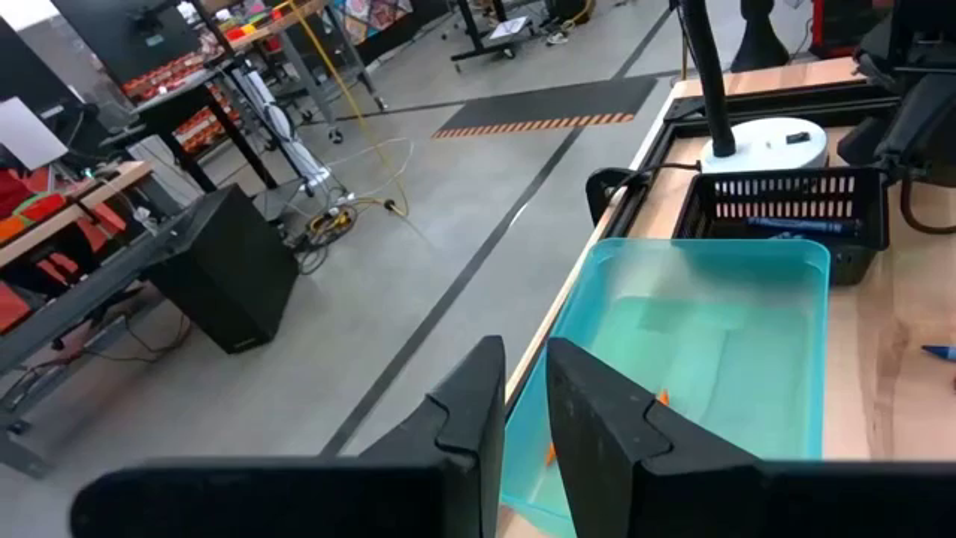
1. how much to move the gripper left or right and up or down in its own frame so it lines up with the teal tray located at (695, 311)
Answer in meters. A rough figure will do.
The sideways and vertical offset from the gripper's axis to the teal tray located at (695, 311) is 0.18 meters to the right and 0.13 meters down.
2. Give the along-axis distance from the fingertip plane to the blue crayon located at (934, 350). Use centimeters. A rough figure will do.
Roughly 20 centimeters ahead of the tips.
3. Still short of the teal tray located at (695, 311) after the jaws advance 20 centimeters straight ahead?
yes
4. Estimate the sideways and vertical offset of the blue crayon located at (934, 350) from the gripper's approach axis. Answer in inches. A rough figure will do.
Move the gripper 12 inches to the right and 4 inches down.
